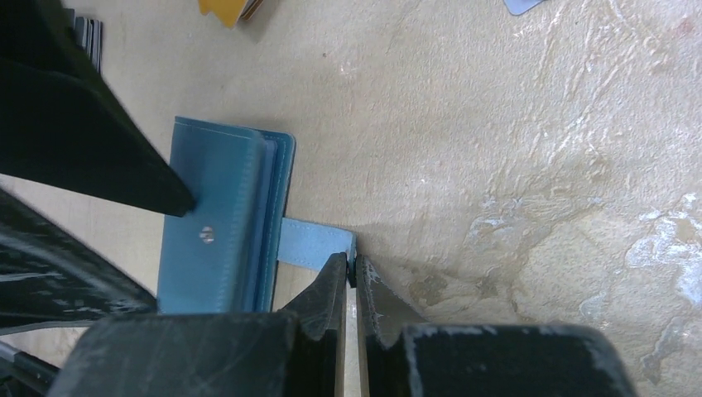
<question>does the point at (578,139) exceed 2 inches in distance from the camera
A. No
B. Yes</question>
<answer>B.</answer>
<question>So how far away from us is the point at (354,64) in this picture?
A. 6.0 inches
B. 3.3 inches
C. 1.8 inches</question>
<answer>A.</answer>
<question>What depth does the camera see the point at (12,129) at?
A. 3.5 inches
B. 12.4 inches
C. 8.1 inches
D. 5.3 inches</question>
<answer>D.</answer>
<question>For this image, determine the depth of the point at (661,142).
A. 1.9 inches
B. 4.1 inches</question>
<answer>B.</answer>
<question>Could you estimate how far the point at (606,16) is from the camera?
A. 4.3 inches
B. 2.2 inches
C. 8.4 inches</question>
<answer>A.</answer>
<question>Which of these two is further from the camera: the point at (493,176), the point at (112,176)?
A. the point at (112,176)
B. the point at (493,176)</question>
<answer>A.</answer>
